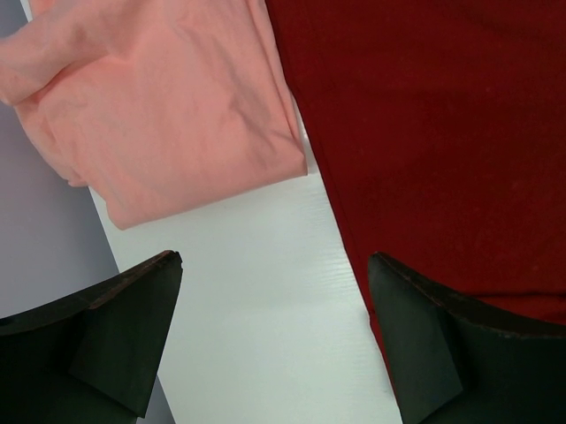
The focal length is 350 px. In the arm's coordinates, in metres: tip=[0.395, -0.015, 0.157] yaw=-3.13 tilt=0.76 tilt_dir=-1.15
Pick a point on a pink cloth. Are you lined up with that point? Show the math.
Pink cloth: at (156, 103)
Where the gripper would land if lowered straight down: (340, 203)
Gap right in the picture ≈ -0.137 m
Gap up in the picture ≈ 0.079 m
Picture right, in the arm's axes = (cos(yaw), sin(yaw)) = (cos(-3.13), sin(-3.13)) = (-1.000, -0.012)
Picture up, in the arm's axes = (-sin(yaw), cos(yaw)) = (0.012, -1.000)
Move = gap right × picture right + gap up × picture up = -0.137 × (-1.000, -0.012) + 0.079 × (0.012, -1.000) = (0.138, -0.077) m
Target = tip + move = (0.395, -0.015) + (0.138, -0.077) = (0.533, -0.092) m
Distance to move = √(0.138² + (-0.077)²) = 0.158 m
Lined up (within 0.02 m)? 0.158 ≥ 0.02, so no
